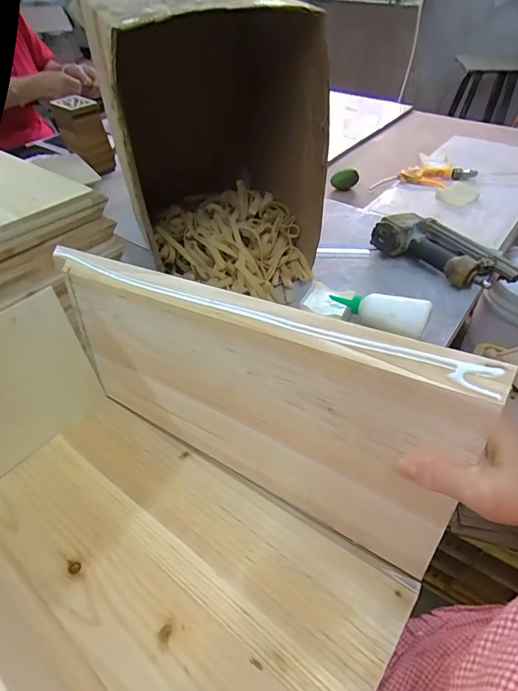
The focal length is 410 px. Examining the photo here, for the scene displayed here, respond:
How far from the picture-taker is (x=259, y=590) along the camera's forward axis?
383 mm

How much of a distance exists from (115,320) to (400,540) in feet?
1.158

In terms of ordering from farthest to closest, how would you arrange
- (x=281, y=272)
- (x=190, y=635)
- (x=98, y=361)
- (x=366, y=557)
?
1. (x=281, y=272)
2. (x=98, y=361)
3. (x=366, y=557)
4. (x=190, y=635)

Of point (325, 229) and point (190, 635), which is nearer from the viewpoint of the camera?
point (190, 635)

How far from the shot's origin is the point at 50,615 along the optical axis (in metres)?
0.373

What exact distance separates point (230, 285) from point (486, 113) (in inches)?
88.16

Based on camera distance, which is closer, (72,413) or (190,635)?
(190,635)

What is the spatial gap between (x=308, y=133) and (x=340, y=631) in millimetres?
627

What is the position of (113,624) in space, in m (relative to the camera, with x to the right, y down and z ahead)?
(-0.129, 0.247, 0.368)

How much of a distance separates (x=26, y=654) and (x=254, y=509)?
22.5 cm

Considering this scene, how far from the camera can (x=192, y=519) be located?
431mm

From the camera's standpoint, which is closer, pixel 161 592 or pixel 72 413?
pixel 161 592

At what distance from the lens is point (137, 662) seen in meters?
0.348

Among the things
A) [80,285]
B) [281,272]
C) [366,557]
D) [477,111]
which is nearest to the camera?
[366,557]

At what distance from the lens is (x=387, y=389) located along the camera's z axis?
0.291 meters

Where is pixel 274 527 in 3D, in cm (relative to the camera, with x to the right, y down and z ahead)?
(1.6, 18.6, 42.2)

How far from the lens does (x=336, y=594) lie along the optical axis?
378 mm

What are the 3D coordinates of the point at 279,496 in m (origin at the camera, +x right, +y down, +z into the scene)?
(0.022, 0.160, 0.437)

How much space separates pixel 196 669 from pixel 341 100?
165.0 centimetres

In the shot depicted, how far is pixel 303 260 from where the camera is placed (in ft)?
2.430

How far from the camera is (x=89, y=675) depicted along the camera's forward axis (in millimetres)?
341

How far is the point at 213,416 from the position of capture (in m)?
0.431

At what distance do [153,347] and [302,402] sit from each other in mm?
174
